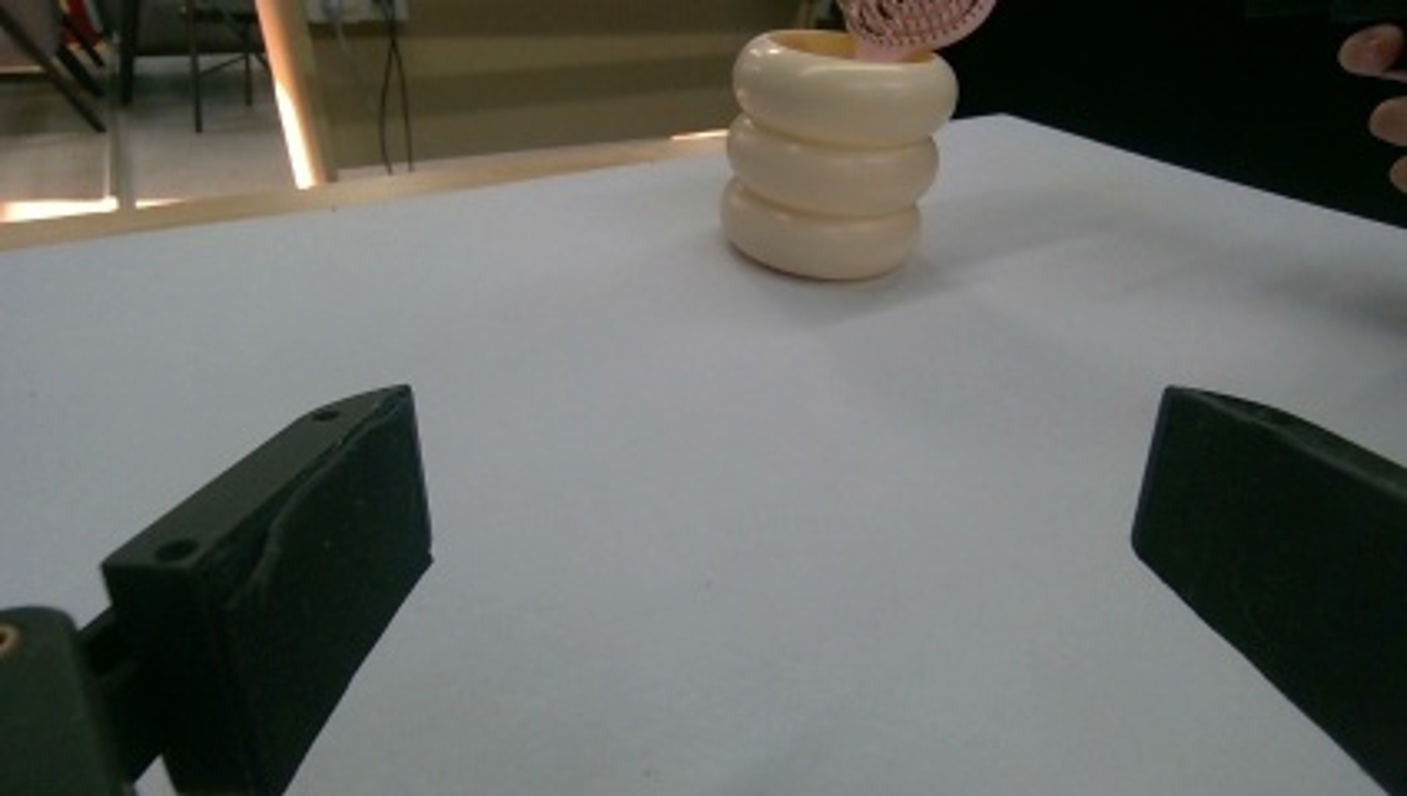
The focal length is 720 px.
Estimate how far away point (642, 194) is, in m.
0.44
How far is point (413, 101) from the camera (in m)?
1.42
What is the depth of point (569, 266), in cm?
34.6
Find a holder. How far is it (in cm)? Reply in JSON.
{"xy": [841, 154], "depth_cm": 31.6}
